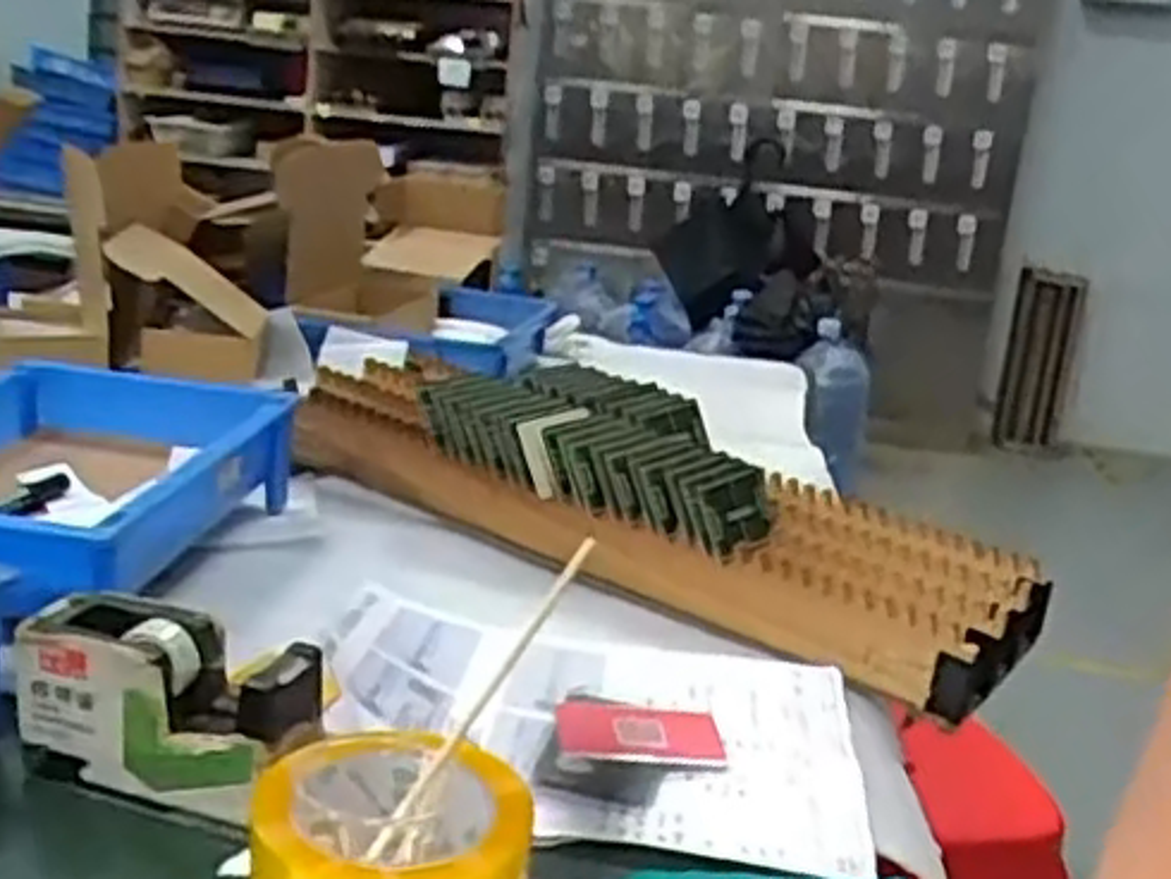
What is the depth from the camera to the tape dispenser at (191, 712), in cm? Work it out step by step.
Edge pixels: (9, 645), (319, 732)
Actual size across the line of sight ≈ 15.0 cm
Apparent size = √((319 − 9)² + (732 − 645)²) = 322 px
Focal length ≈ 1340 px
Depth = focal length × actual size / apparent size = 1340 × 15.0 / 322 = 62.4 cm
